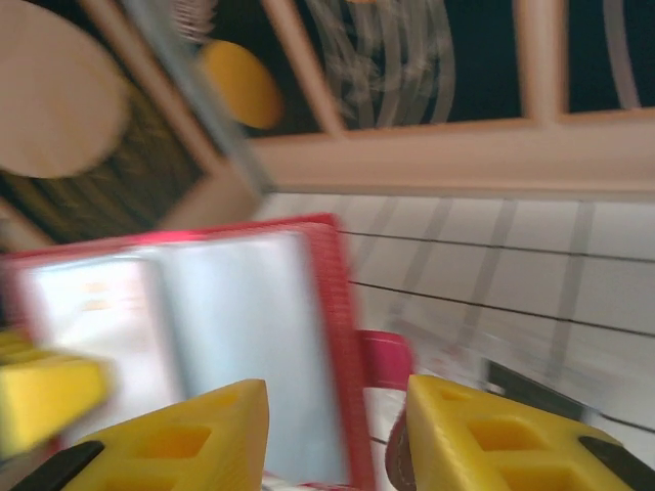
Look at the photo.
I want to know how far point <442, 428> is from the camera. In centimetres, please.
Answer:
Approx. 6.7 cm.
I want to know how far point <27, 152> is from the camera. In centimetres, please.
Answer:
Approx. 60.1 cm.
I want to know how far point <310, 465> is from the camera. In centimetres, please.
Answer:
Approx. 14.2 cm.
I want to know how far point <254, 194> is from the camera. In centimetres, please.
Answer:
Approx. 96.5 cm.
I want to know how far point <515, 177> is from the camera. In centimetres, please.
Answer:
Approx. 63.3 cm.
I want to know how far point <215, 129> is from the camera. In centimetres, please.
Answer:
Approx. 85.1 cm.
